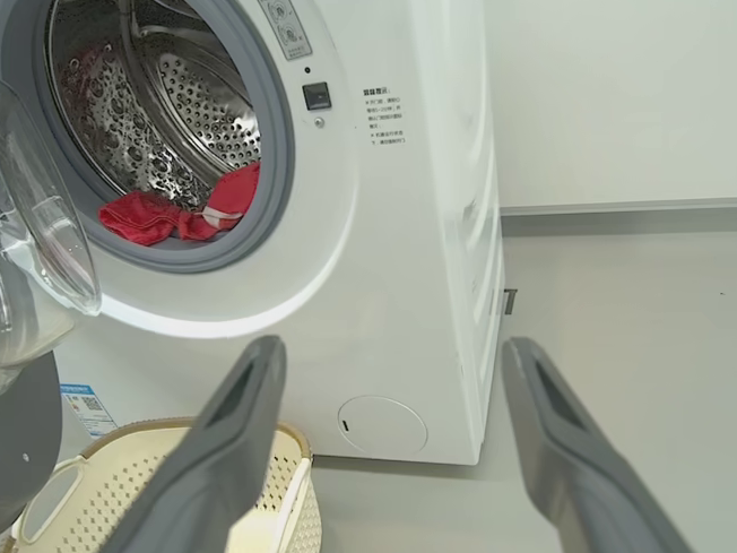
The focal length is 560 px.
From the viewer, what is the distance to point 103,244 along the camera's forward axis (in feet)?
1.994

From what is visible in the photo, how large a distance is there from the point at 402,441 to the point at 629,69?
2.247ft

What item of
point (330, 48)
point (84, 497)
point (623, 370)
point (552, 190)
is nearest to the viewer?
point (330, 48)

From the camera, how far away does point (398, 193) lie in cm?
47.8

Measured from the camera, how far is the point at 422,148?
0.454 m

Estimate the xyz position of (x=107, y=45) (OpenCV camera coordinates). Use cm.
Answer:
(-31.7, -27.9, 70.3)

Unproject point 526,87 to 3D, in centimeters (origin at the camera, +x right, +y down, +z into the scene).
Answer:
(25.8, -30.9, 94.7)

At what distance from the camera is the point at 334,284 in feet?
1.764

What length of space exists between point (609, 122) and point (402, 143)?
0.627 m

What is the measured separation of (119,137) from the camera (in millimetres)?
684

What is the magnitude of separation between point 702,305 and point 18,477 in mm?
893

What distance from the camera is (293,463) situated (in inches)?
22.24

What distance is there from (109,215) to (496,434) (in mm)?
526

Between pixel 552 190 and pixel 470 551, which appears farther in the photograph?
pixel 552 190

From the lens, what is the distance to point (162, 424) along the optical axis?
0.616m

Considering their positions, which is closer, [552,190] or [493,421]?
[493,421]

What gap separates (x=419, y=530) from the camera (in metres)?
0.579

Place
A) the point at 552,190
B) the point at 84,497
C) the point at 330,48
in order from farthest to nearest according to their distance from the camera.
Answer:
the point at 552,190, the point at 84,497, the point at 330,48

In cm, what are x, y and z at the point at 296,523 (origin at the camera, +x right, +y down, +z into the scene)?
(-6.4, 21.5, 46.4)

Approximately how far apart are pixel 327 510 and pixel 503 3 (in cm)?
78.6

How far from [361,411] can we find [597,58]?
0.674m

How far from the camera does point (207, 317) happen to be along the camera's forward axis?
615 millimetres

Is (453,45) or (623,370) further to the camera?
(623,370)
